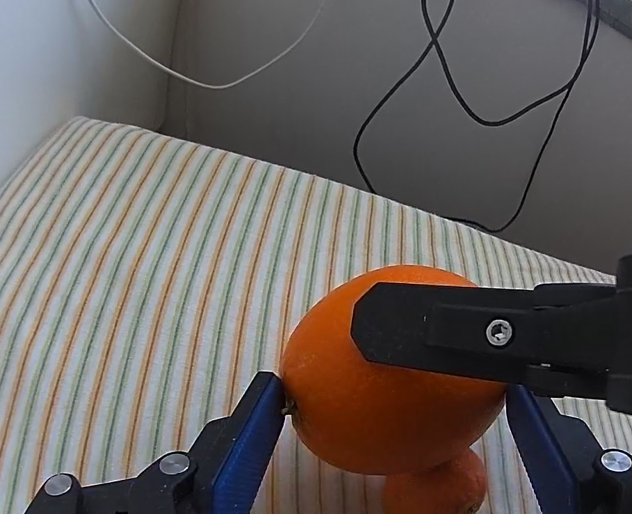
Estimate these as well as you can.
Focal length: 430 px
* **farther one between the point at column 535, row 133 and the striped cloth at column 93, row 292:** The point at column 535, row 133.
* **measured distance the point at column 138, row 117 to the point at column 539, row 149:** 42 cm.
